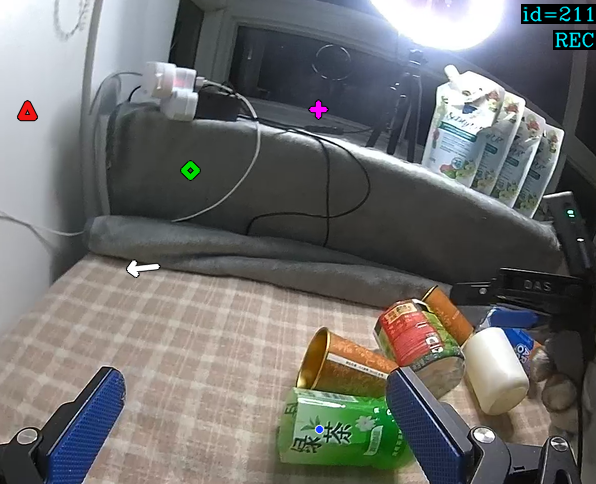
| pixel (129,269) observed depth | 366mm. |
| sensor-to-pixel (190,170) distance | 397mm. |
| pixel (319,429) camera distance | 189mm. |
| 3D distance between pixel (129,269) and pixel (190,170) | 155mm. |
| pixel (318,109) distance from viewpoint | 1092mm. |
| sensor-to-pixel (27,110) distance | 237mm. |
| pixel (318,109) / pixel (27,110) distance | 993mm. |
